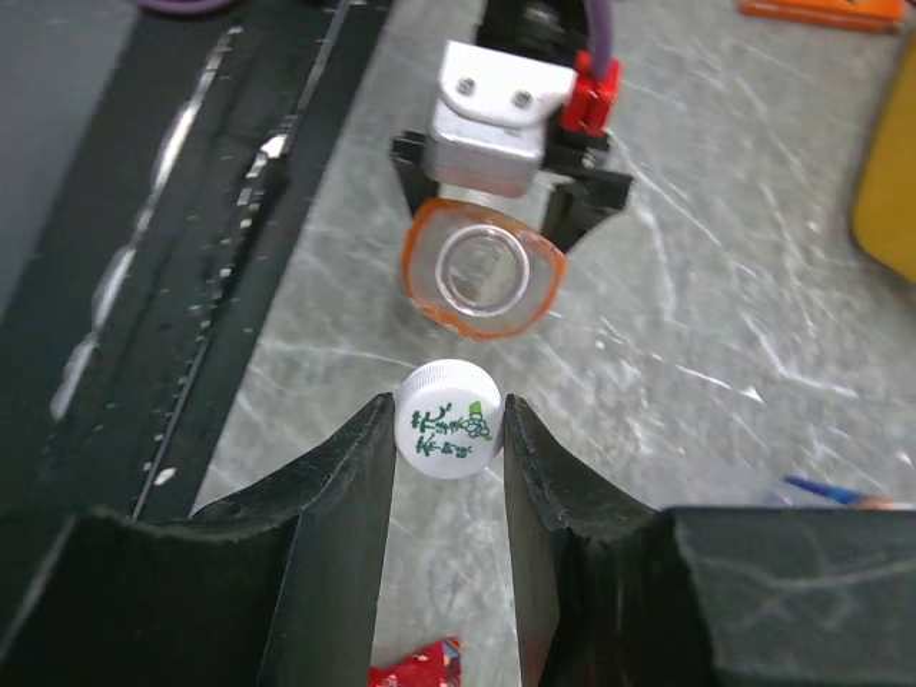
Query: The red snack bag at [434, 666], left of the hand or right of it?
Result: left
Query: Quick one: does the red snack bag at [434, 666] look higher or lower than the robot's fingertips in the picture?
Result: lower
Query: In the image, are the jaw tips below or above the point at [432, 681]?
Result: above
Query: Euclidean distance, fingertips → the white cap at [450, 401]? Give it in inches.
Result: 0.3 in
